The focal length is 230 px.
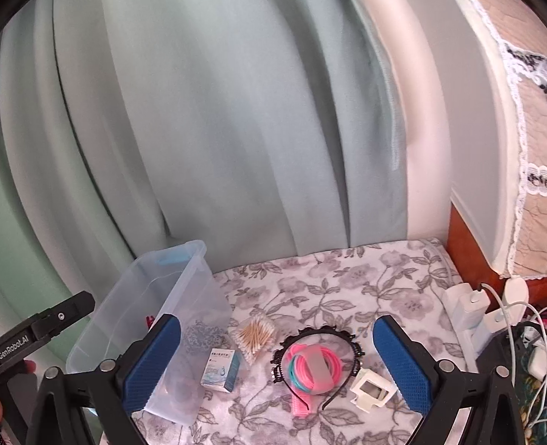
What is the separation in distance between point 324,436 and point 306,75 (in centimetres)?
48.9

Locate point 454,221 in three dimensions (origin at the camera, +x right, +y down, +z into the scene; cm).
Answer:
(33.1, -1.2, 33.4)

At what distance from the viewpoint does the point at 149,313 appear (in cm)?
44.6

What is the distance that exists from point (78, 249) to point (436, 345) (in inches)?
25.98

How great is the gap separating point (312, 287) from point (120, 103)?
21.15 inches

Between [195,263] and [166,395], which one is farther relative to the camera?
[195,263]

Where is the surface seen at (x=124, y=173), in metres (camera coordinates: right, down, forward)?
(-0.316, -0.113, 0.416)

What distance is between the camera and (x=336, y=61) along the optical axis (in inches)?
10.29

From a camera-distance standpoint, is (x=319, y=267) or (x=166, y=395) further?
(x=319, y=267)

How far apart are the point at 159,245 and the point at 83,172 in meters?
0.253

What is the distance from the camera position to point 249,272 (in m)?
0.541

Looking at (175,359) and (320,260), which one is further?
(320,260)

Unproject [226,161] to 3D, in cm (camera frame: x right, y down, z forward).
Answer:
(-8.3, -10.8, 39.4)

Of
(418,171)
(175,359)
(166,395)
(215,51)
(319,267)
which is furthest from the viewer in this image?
(319,267)

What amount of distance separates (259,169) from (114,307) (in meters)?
0.385

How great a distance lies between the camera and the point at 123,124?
14.53 inches

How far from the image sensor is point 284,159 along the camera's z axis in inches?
14.39

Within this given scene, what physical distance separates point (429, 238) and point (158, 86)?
602 millimetres

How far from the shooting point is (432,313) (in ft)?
0.928

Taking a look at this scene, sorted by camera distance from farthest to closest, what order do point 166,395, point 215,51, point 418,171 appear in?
point 418,171
point 215,51
point 166,395

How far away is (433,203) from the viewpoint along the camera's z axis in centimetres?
39.5

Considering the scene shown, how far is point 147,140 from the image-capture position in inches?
14.04

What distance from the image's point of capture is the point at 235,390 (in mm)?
290
